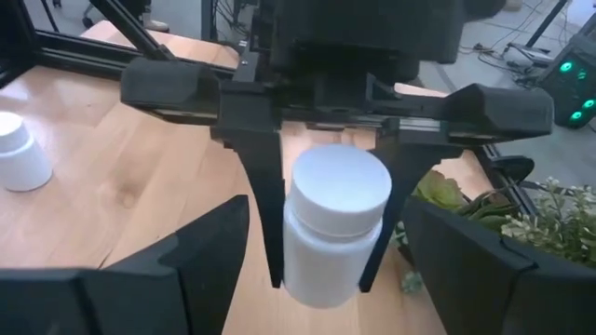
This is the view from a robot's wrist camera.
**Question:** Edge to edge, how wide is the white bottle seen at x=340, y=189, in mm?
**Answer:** 36 millimeters

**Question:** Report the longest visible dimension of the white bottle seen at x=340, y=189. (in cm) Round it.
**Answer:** 7 centimeters

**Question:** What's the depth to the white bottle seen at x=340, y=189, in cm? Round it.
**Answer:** 10 centimeters

